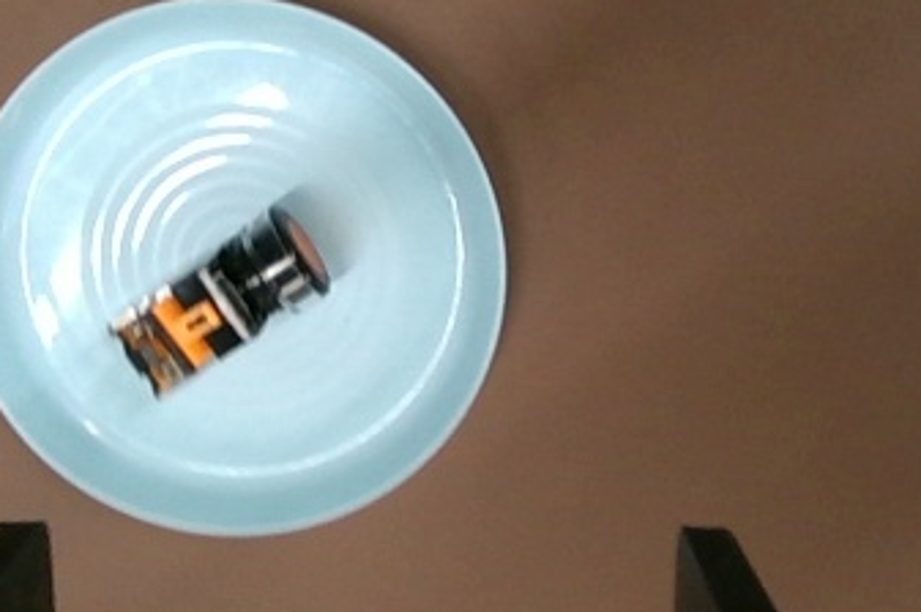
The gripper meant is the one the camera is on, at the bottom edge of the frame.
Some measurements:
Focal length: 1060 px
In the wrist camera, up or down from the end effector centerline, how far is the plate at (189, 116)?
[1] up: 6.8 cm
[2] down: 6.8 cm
[1] up: 6.8 cm
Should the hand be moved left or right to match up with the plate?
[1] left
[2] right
[1] left
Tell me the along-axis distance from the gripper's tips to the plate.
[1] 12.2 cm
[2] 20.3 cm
[2] 20.3 cm
